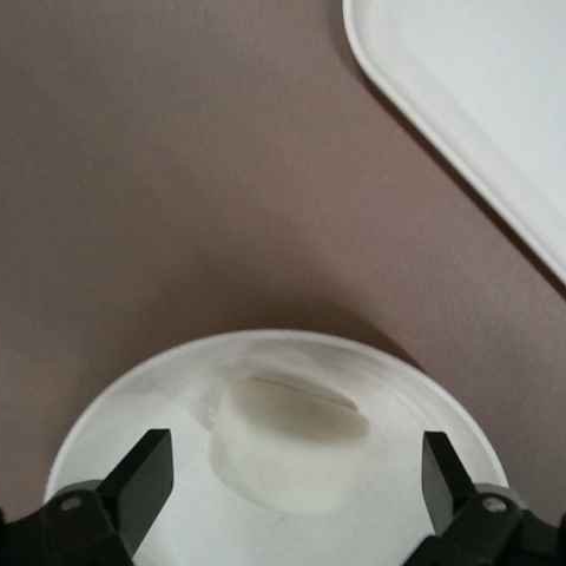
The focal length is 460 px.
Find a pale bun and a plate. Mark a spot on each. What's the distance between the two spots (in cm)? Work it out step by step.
Pale bun: at (293, 439), depth: about 19.5 cm
Plate: at (123, 406), depth: about 18.1 cm
Offset in the image plane: about 6.9 cm
Depth offset = 19.5 - 18.1 = 1.4 cm
Total distance = sqrt(offset in the image plane^2 + depth offset^2) = sqrt(6.9^2 + 1.4^2) = 7.0 cm
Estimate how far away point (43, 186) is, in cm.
18.2
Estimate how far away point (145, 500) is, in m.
0.13
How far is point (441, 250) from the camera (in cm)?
18.7
